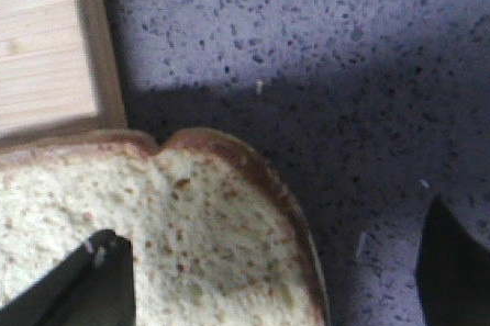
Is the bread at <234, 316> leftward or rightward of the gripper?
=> left
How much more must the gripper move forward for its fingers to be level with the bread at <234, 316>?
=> 0.017 m
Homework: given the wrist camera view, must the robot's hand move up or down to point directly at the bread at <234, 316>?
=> down
